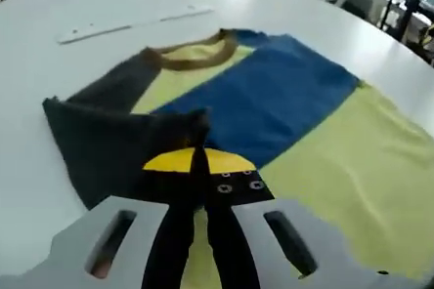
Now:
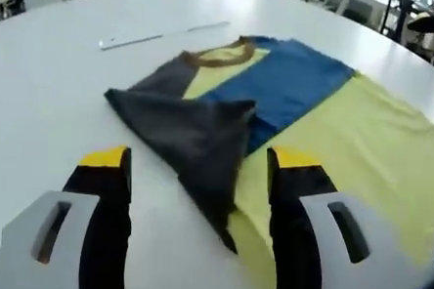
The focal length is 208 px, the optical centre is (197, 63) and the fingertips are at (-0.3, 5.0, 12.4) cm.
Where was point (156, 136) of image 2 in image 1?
[82, 166]
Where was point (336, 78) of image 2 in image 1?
[338, 90]
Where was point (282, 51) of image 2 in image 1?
[271, 50]
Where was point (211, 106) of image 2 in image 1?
[155, 123]
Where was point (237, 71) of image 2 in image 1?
[208, 76]
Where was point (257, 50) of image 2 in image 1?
[240, 48]
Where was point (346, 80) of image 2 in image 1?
[349, 93]
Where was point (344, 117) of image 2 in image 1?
[344, 143]
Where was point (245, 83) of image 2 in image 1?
[217, 93]
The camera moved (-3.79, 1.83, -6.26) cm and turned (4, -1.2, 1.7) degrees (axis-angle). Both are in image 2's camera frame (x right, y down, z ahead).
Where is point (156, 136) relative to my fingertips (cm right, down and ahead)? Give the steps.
Match in image 1: (82, 166)
Lens distortion: too large to triangulate
Depth by eye ≈ 18.2 cm
Right of the camera ≈ -3.8 cm
Down from the camera ≈ 6.8 cm
Offset = (right, down, depth) - fingertips = (-3.8, 6.8, 18.2) - (-0.3, 5.0, 12.4) = (-3.5, 1.8, 5.8) cm
Would closing now pinch that exact spot? no
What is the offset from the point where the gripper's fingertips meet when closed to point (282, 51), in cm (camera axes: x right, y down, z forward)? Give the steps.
Match in image 1: (271, 50)
Lens distortion: small
With the camera's turn undone = (271, 50) rotated by (-4, 1.2, -1.7) degrees = (276, 62)
Parallax in y = 62 - 51 = 11 px
Pixels from centre = 62 - 63 = -1 px
Depth = (focal length · move down - pixels from centre · move ahead) / parallax = (208 · 1.83 - (-1) · (-6.26)) / 11 = (380.64 - 6.26) / 11 = 374.38 / 11 = 34.0 cm
Right of the camera ≈ 14.9 cm
Down from the camera ≈ -2.0 cm
Offset = (right, down, depth) - fingertips = (14.9, -2.0, 34.0) - (-0.3, 5.0, 12.4) = (15.2, -7.0, 21.6) cm
Would closing now pinch that exact spot? no
